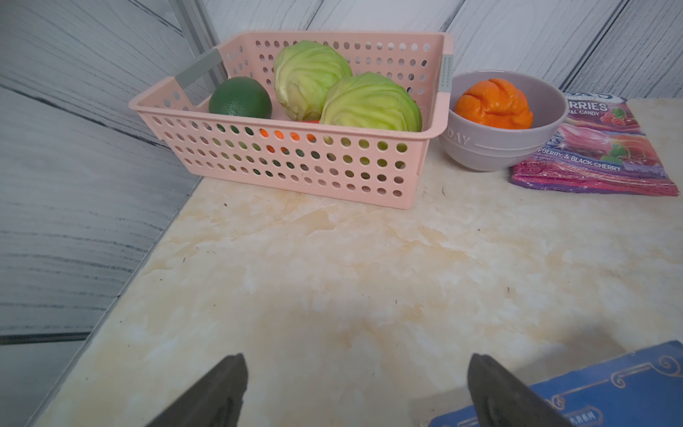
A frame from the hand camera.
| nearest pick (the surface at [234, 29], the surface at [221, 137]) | The surface at [221, 137] |
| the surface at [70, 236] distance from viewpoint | 22.1 cm |
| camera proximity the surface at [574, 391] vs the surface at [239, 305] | The surface at [574, 391] |
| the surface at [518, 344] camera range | 15.8 cm |
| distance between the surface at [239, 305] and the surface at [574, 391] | 22.1 cm |
